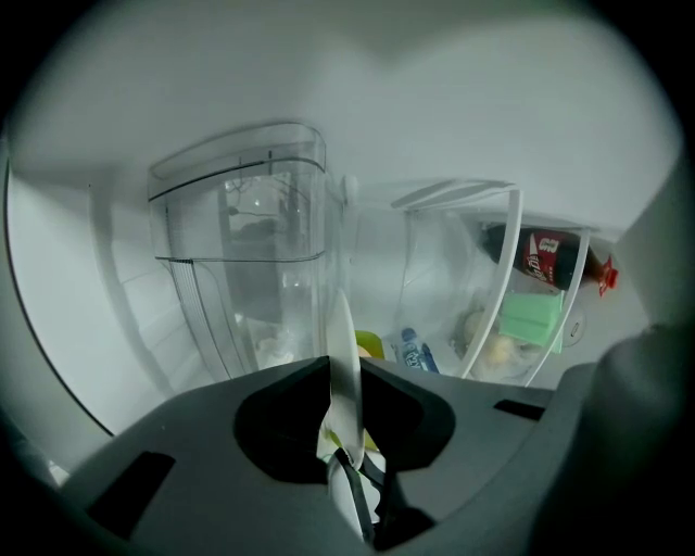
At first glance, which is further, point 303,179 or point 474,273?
point 474,273

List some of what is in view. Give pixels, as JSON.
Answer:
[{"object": "green pack", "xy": [532, 317]}, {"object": "cola bottle", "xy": [543, 256]}, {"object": "plate", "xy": [343, 346]}, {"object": "clear drawer", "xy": [244, 250]}]

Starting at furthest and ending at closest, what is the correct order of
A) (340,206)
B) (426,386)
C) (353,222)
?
(353,222) > (340,206) > (426,386)

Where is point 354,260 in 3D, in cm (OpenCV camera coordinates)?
(2.3, -4.6, 40.4)

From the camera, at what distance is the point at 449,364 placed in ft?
1.275

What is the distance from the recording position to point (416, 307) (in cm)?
44.1

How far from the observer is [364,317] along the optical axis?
1.492ft

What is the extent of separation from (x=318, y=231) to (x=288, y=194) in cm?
3.0

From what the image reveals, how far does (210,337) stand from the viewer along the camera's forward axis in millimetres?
104

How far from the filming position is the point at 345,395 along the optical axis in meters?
0.090

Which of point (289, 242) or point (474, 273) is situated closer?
point (289, 242)

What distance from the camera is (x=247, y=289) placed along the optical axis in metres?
0.100

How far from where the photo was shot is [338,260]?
1.289ft

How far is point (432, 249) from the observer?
38.6 centimetres

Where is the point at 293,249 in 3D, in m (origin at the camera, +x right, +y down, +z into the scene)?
(-0.029, -0.016, 0.089)

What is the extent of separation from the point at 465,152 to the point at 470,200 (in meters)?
0.136

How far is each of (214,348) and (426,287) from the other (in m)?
0.455

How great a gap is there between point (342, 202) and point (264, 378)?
0.321 meters
